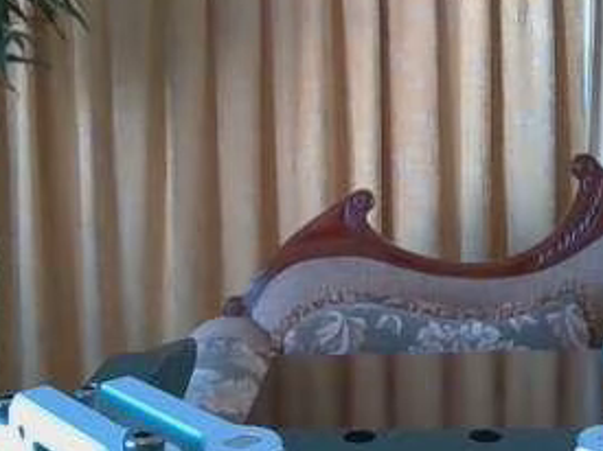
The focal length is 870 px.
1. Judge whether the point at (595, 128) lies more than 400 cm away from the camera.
Nope.
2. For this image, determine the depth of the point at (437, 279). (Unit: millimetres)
2107
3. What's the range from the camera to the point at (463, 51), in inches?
102.3
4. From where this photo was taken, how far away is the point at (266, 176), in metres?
2.723
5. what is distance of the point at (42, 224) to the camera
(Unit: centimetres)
274.5
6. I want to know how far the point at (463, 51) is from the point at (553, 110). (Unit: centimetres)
33.0
